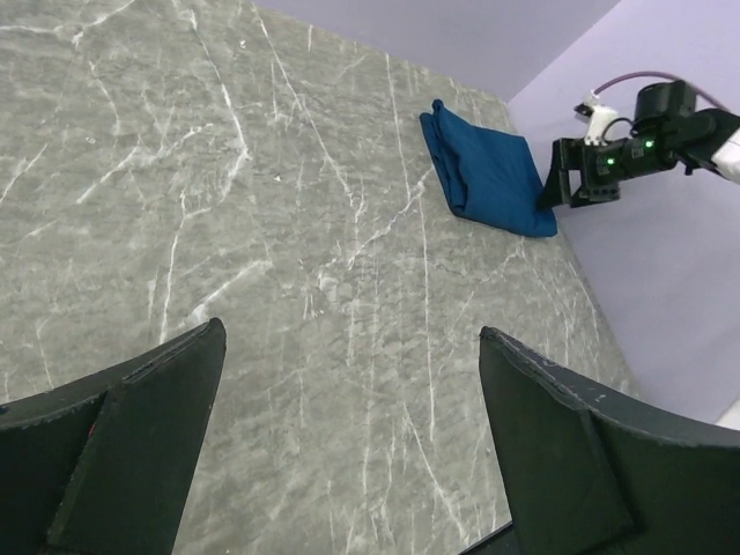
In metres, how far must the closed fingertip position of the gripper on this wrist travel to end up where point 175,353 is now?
0.056

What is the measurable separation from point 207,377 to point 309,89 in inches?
21.24

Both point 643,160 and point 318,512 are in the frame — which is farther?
point 643,160

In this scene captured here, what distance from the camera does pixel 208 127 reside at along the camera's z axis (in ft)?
1.545

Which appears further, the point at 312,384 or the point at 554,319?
the point at 554,319

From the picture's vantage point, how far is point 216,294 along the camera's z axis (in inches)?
15.62

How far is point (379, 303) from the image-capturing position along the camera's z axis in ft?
1.652

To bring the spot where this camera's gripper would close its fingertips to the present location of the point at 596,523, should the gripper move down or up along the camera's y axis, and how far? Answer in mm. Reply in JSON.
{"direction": "down", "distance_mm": 22}

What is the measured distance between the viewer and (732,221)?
2.253 feet

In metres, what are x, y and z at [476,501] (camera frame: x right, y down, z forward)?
(0.112, 0.229, 0.465)

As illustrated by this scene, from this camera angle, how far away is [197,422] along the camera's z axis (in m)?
0.126

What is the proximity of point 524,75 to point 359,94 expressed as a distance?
45.2 cm

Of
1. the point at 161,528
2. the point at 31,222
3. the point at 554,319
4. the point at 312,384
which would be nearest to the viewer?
the point at 161,528

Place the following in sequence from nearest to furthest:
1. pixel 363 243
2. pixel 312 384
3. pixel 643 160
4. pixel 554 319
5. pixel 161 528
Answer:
1. pixel 161 528
2. pixel 312 384
3. pixel 363 243
4. pixel 643 160
5. pixel 554 319

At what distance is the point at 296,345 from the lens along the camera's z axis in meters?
0.421

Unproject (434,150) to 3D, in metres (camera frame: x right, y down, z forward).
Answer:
(0.102, -0.200, 0.698)

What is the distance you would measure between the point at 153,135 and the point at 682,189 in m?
0.784

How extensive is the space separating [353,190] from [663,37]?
625 millimetres

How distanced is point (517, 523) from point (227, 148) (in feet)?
1.485

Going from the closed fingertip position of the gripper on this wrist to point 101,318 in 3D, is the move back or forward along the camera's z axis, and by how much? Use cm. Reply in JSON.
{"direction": "forward", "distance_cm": 18.6}

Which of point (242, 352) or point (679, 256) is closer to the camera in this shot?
point (242, 352)

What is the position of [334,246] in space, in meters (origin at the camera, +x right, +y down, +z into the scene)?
(-0.037, -0.037, 0.502)

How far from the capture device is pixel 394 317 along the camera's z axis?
508 mm

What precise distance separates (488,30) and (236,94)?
19.68 inches

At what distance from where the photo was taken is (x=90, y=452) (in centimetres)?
7.9

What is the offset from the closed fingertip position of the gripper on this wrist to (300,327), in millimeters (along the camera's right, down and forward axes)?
(-59, 27, 282)

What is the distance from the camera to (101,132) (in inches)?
15.68
